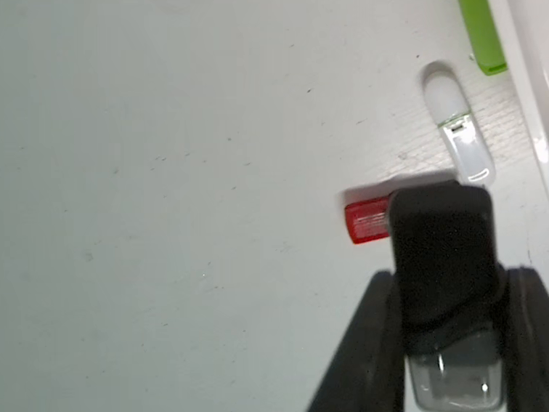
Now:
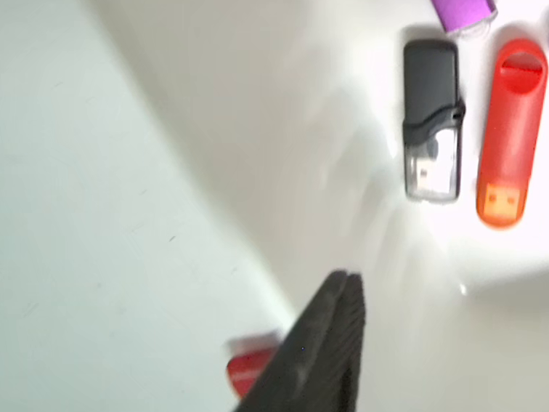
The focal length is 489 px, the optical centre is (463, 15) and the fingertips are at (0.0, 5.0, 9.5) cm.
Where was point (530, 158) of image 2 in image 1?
out of view
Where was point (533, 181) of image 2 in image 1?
out of view
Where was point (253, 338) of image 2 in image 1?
[366, 188]
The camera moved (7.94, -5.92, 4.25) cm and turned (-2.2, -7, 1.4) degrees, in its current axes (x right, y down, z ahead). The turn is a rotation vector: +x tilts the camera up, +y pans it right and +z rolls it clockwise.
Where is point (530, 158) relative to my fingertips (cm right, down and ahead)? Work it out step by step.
Same point in image 1: out of view, so can't triangulate
Estimated depth ~ 16.4 cm
Right of the camera ~ 2.2 cm
Down from the camera ~ 4.5 cm
Offset = (right, down, depth) - fingertips = (2.2, 4.5, 16.4) - (0.0, 5.0, 9.5) = (2.2, -0.5, 6.9) cm
If I closed now, would that point be between the fingertips? no
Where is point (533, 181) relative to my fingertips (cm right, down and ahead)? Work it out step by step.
Same point in image 1: out of view, so can't triangulate
Estimated depth ~ 17.5 cm
Right of the camera ~ 2.5 cm
Down from the camera ~ 5.6 cm
Offset = (right, down, depth) - fingertips = (2.5, 5.6, 17.5) - (0.0, 5.0, 9.5) = (2.5, 0.6, 8.0) cm
If I closed now, would that point be between the fingertips? no
